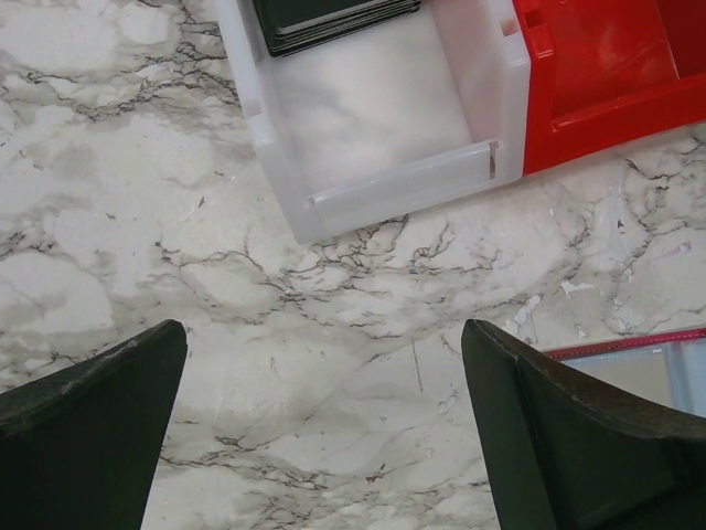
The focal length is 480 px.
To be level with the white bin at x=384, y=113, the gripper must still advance 16.2 centimetres.
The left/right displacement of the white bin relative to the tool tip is 2.9 centimetres right.
